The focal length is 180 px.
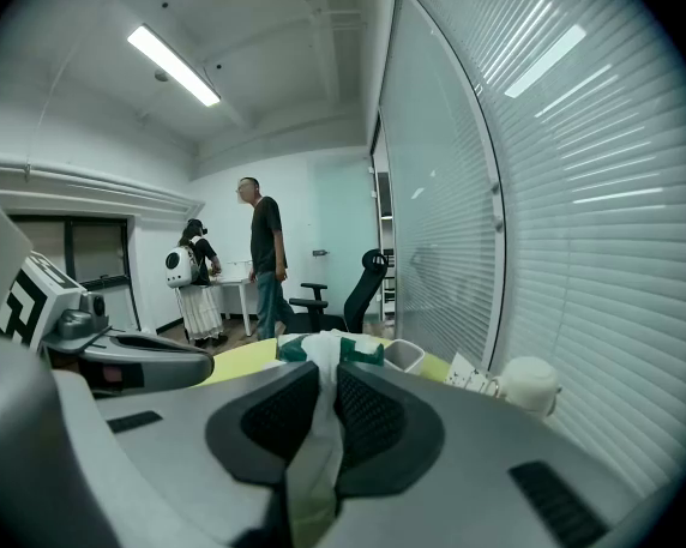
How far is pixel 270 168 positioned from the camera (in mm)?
2234

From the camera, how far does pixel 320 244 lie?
2310 millimetres

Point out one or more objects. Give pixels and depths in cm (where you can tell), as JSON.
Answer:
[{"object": "box", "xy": [403, 355], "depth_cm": 40.0}, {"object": "tissue", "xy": [317, 443]}]

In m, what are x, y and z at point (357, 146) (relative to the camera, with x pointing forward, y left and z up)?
(2.182, -0.233, 1.770)

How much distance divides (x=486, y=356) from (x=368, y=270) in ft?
3.373

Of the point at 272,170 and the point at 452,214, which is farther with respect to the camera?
the point at 272,170

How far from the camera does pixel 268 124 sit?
2.182 metres

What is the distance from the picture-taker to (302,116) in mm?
2162

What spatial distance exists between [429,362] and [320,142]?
280.5cm

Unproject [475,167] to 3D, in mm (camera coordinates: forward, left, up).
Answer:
(415, -393, 308)

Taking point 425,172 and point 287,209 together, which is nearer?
point 425,172

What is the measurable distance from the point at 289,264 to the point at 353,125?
7.329 ft

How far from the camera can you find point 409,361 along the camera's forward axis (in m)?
0.385

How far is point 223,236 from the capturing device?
2.346 m

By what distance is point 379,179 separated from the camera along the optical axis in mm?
2265

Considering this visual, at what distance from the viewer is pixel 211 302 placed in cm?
172.6

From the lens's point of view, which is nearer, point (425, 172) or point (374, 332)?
point (425, 172)

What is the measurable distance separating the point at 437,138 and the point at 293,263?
210.3 cm
